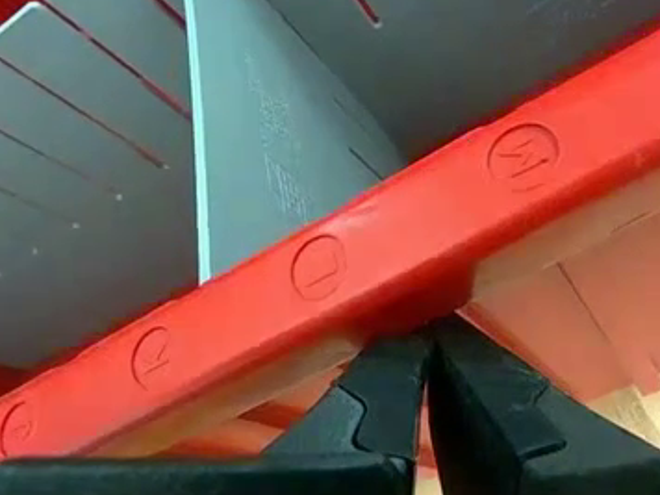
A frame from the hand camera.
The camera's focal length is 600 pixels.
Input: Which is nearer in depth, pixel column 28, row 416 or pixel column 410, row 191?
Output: pixel column 410, row 191
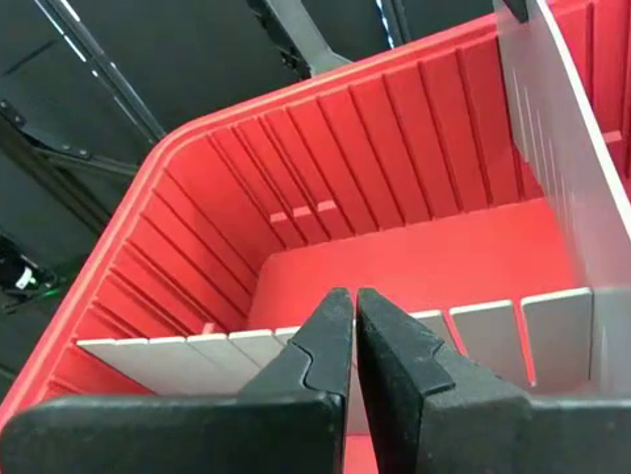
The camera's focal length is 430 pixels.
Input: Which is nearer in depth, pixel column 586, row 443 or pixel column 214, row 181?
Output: pixel column 586, row 443
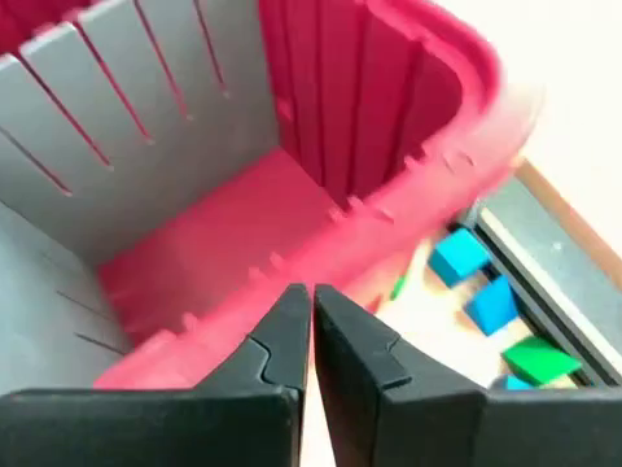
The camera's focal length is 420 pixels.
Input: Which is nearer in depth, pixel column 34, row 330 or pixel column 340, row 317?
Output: pixel column 340, row 317
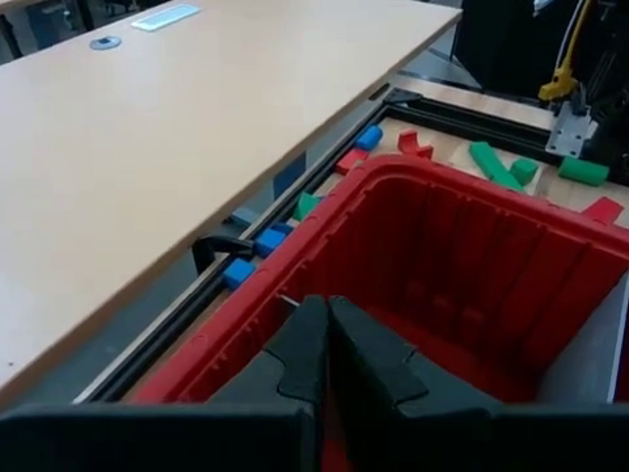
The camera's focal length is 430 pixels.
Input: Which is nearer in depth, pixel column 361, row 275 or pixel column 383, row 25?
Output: pixel column 361, row 275
